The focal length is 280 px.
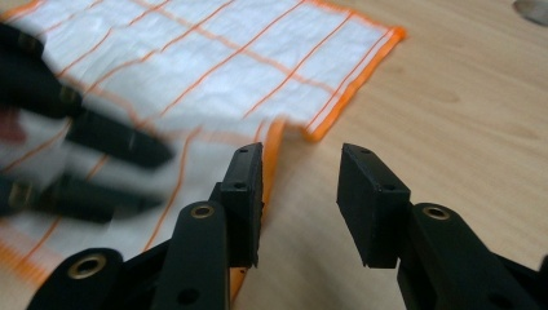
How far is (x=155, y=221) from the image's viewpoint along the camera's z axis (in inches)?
5.44

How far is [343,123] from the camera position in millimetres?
178

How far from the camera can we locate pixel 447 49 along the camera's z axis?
0.736 feet

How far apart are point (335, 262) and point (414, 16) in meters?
0.23

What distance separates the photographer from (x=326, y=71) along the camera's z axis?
0.669ft

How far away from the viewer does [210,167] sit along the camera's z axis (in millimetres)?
157

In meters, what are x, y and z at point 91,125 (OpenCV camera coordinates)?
(-0.077, -0.012, 0.118)

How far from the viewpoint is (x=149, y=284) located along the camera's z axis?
61mm

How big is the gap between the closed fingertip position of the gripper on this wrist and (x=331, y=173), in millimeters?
52

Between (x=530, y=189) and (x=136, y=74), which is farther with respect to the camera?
(x=136, y=74)

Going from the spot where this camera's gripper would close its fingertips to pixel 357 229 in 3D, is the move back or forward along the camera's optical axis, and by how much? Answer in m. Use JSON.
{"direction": "back", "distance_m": 0.029}

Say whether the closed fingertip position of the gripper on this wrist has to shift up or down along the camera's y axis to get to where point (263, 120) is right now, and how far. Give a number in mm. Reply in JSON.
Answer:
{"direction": "up", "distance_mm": 28}

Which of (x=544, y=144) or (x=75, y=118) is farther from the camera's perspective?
(x=544, y=144)

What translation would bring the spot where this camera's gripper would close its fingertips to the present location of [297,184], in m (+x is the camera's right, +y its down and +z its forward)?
(0.005, 0.010, 0.041)

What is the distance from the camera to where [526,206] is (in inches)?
5.98

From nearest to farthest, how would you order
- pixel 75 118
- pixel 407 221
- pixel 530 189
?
pixel 407 221, pixel 75 118, pixel 530 189

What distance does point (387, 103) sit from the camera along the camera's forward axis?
0.19 metres

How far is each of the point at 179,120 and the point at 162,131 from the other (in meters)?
0.01

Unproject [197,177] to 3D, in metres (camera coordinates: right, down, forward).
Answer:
(-0.041, 0.012, 0.153)

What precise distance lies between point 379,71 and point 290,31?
0.08 metres

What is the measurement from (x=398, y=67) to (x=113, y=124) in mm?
193

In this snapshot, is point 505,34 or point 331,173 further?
point 505,34

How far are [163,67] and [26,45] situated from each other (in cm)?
10.1

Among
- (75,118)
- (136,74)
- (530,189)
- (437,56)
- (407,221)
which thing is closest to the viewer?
(407,221)

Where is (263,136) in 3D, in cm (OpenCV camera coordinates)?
(-0.6, -1.1, 17.0)

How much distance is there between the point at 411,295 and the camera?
6.5 cm

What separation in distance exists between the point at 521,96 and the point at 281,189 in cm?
18.8
